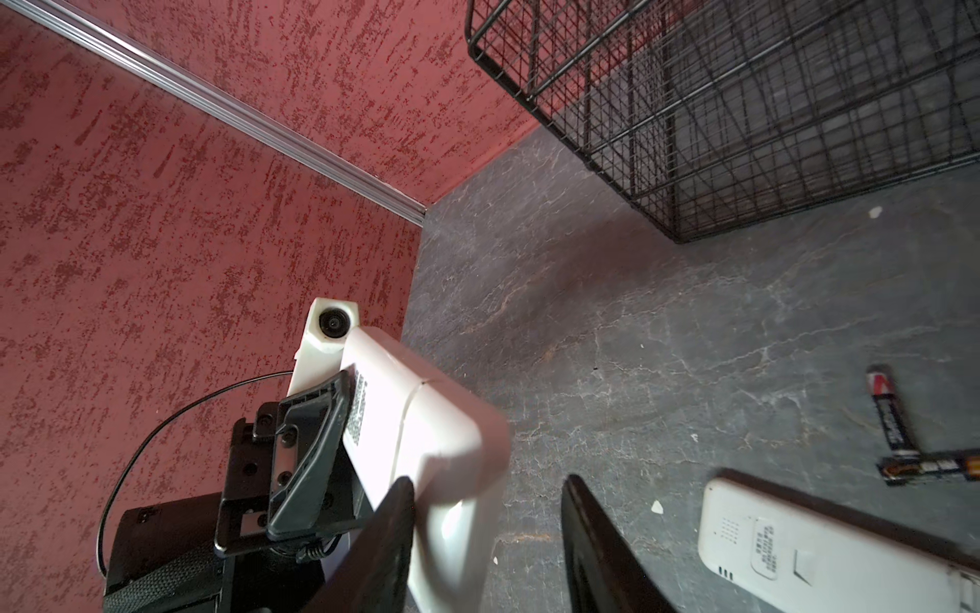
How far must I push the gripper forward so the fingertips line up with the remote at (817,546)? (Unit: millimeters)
48 mm
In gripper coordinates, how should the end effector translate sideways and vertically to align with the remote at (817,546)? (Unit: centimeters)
18.6 cm to the right / 11.2 cm down
